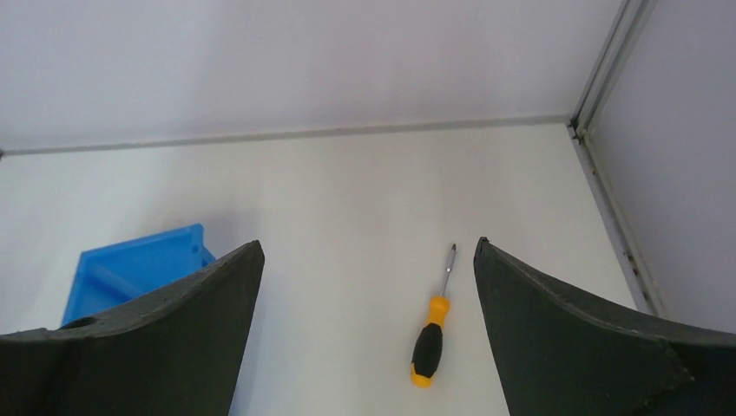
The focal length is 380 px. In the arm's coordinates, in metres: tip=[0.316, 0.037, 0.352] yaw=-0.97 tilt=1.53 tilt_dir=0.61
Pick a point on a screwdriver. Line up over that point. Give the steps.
Screwdriver: at (428, 347)
Spot straight below the gripper: (406, 402)
Offset right in the image ≈ 0.029 m
Offset up in the image ≈ 0.051 m
Image right, in the arm's axes = (cos(yaw), sin(yaw)) = (cos(-0.97), sin(-0.97)) = (0.565, -0.825)
Image up, in the arm's axes = (-sin(yaw), cos(yaw)) = (0.825, 0.565)
Move = offset right * image right + offset up * image up = 0.029 * (0.565, -0.825) + 0.051 * (0.825, 0.565) = (0.058, 0.005) m
Goal = tip + move = (0.316, 0.037) + (0.058, 0.005) = (0.374, 0.042) m
Length of the move = sqrt(0.058^2 + 0.005^2) = 0.058 m
Already lined up (within 0.02 m)? 0.058 >= 0.02, so no
